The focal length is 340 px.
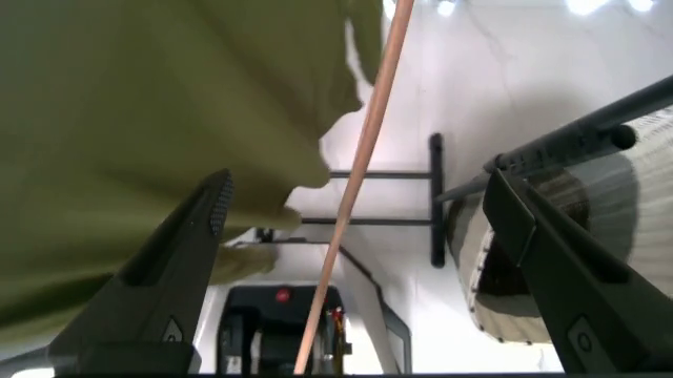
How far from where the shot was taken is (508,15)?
1081mm

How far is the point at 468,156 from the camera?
106.1 cm

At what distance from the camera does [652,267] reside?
2.030ft

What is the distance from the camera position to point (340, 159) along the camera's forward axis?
107.9cm

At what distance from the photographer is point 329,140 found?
1082 millimetres

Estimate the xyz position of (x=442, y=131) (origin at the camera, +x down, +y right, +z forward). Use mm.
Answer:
(-181, 343, 1073)

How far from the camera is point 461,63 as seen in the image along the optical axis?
42.74 inches

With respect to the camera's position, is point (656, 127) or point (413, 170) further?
point (413, 170)

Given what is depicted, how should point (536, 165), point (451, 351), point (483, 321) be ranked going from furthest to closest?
point (451, 351), point (483, 321), point (536, 165)

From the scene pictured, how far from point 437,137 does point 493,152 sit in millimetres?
184

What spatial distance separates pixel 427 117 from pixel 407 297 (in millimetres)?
570

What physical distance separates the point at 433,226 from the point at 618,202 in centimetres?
44.9

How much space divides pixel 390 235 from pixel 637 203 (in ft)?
1.950

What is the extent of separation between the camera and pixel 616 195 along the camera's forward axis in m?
0.782

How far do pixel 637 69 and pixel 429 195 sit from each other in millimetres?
777

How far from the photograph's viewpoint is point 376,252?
1043 mm

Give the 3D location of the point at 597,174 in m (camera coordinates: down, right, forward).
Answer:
(-0.034, 0.659, 0.832)

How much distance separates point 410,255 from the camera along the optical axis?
103.5 centimetres

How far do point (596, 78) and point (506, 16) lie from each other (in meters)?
0.347

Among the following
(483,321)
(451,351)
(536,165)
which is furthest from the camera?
(451,351)

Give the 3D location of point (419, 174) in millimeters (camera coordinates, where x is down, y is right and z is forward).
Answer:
(-43, 266, 1062)

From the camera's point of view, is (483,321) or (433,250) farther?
(433,250)

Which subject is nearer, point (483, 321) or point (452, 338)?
point (483, 321)
